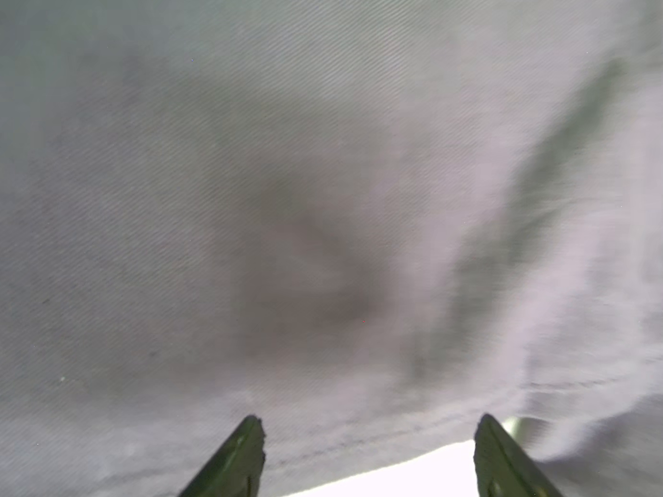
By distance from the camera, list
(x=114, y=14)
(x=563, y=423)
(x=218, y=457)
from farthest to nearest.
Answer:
(x=563, y=423)
(x=114, y=14)
(x=218, y=457)

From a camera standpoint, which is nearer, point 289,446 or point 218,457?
point 218,457

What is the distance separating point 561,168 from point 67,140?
185 millimetres

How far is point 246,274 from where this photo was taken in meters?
0.125

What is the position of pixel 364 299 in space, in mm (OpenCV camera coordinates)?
(14, 19, 130)

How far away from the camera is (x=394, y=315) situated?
0.432ft

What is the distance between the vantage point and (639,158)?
0.132 metres

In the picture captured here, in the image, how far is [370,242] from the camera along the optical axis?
0.420 feet

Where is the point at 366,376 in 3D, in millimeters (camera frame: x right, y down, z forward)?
(15, 49, 133)

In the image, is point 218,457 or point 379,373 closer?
point 218,457

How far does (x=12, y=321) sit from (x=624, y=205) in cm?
23.8

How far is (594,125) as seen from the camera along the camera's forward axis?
129 mm

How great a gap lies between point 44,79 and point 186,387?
107 millimetres

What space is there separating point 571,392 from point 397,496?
9.2 centimetres

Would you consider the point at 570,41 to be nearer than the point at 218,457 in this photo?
No

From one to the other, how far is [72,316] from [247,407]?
66mm

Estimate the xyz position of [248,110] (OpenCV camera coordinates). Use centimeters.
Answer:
(-2.9, -4.7, 12.1)

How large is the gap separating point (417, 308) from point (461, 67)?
0.307 feet

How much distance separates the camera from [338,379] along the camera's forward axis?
0.433ft

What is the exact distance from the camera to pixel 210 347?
0.412 feet

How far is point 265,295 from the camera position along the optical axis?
0.127 metres

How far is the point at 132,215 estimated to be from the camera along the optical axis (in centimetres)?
12.0

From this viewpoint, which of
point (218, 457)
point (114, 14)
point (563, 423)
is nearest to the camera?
point (218, 457)
